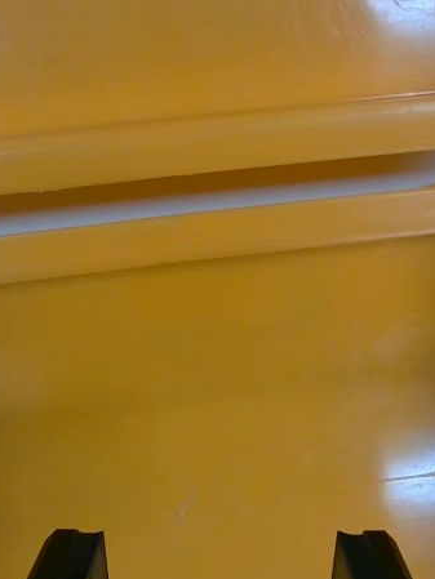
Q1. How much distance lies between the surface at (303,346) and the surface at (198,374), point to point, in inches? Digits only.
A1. 2.0

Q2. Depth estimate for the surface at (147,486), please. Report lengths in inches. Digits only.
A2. 10.1

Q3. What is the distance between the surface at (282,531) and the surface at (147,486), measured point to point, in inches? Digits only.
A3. 3.0

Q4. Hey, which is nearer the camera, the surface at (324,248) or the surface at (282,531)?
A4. surface at (324,248)

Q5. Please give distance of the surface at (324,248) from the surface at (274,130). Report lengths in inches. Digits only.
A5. 3.4

